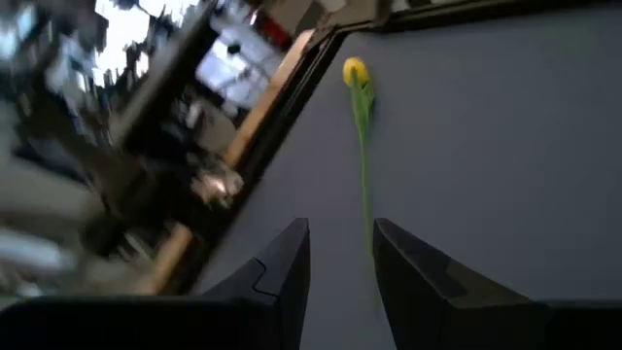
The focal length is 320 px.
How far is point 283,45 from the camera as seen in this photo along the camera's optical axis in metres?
2.975

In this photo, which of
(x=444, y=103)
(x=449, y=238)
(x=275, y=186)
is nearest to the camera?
(x=449, y=238)

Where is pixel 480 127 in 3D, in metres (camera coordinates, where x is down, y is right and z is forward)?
(-0.042, 0.144, 0.271)

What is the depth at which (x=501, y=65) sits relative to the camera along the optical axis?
285 mm

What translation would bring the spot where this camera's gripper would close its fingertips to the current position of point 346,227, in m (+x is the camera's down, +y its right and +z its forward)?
(0.034, 0.023, 0.212)

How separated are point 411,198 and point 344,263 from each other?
0.290ft

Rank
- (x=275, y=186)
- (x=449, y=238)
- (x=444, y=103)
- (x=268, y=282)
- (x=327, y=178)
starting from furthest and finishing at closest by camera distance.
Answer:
(x=275, y=186) → (x=327, y=178) → (x=444, y=103) → (x=449, y=238) → (x=268, y=282)

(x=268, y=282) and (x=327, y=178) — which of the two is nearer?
(x=268, y=282)

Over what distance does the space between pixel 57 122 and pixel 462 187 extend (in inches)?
21.33

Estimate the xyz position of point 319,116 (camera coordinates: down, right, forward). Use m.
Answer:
(-0.086, 0.008, 0.451)

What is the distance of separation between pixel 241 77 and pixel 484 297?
3.608 m

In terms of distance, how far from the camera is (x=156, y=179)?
16.79 inches

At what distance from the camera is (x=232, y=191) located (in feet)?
1.585

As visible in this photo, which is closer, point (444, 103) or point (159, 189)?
point (444, 103)

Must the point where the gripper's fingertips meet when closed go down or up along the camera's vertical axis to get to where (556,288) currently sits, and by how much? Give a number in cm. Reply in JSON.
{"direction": "down", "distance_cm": 4.9}

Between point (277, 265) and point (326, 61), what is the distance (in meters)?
0.481

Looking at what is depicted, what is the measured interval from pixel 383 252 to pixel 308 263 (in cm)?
2.2

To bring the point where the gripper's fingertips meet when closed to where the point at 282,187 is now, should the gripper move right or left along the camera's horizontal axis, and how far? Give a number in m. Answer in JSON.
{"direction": "left", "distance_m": 0.053}

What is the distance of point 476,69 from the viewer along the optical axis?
11.88 inches

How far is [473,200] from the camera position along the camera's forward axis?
0.806ft

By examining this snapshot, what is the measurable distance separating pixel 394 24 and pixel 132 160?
1.280 feet

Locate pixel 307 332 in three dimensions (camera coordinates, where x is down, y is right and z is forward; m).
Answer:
(0.146, -0.005, 0.294)

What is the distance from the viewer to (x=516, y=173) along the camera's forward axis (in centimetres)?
23.3

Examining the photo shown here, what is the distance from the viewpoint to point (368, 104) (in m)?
0.376

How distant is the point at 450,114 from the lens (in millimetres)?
299

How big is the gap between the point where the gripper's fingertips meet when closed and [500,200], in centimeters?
17.7

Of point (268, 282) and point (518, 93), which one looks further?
point (518, 93)
